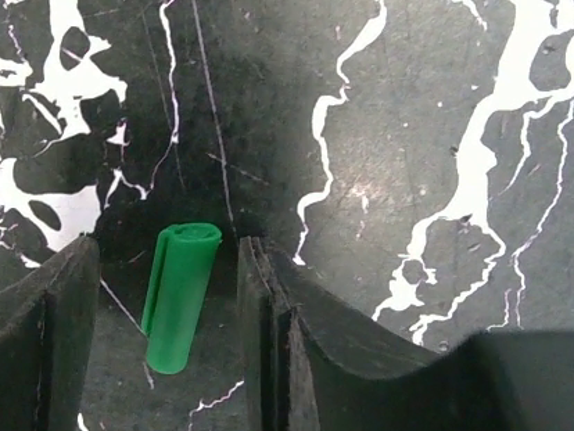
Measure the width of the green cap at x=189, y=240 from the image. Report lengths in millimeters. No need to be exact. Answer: 14 mm
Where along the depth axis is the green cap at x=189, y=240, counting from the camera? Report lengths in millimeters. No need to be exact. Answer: 146 mm
